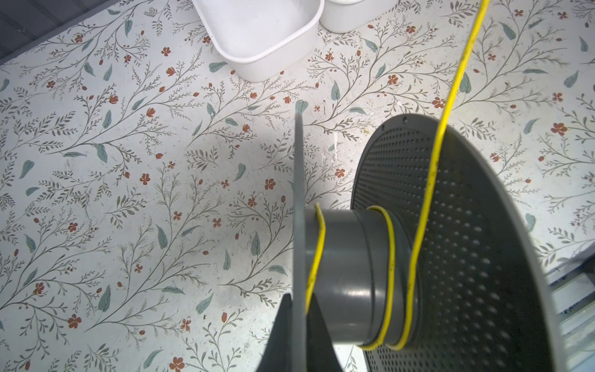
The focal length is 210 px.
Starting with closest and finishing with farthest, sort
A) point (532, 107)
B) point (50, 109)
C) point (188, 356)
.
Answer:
point (188, 356) → point (532, 107) → point (50, 109)

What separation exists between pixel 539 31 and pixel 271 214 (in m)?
0.488

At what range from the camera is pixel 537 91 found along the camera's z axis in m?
0.306

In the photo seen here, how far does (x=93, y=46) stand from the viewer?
0.377 metres

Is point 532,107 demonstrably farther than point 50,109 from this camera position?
No

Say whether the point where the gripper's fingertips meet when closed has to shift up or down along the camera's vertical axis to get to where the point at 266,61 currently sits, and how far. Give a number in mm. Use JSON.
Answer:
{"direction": "up", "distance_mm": 213}

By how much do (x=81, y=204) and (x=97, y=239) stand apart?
62 mm

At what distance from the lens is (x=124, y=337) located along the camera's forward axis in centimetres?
28.7

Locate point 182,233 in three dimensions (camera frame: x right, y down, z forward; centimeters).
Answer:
(-16.9, 6.5, 30.7)

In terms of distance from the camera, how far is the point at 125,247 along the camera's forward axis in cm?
30.9

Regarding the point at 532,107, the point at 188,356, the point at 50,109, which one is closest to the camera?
the point at 188,356

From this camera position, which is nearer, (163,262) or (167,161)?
(163,262)

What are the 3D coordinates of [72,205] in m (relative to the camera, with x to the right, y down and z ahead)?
(-0.353, 0.028, 0.326)

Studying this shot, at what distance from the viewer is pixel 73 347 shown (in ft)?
0.950

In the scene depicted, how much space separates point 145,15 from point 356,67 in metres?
0.392

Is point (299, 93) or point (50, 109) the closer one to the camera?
point (299, 93)

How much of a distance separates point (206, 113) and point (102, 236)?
0.234 m

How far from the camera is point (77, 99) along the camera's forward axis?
0.360m

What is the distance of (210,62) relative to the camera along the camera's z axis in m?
0.355

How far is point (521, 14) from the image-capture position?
1.081 ft

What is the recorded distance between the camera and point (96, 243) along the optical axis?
313 millimetres

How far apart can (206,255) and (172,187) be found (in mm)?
113

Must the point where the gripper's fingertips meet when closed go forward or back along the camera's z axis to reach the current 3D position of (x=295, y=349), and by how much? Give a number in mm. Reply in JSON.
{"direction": "back", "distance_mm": 36}

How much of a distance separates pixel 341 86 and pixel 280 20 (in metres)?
0.154

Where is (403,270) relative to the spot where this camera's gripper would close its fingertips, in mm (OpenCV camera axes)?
(59, -8, 20)

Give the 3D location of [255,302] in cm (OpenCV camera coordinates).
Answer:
(-5.8, 14.7, 28.4)

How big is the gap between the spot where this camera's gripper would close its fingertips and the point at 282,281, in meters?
0.205
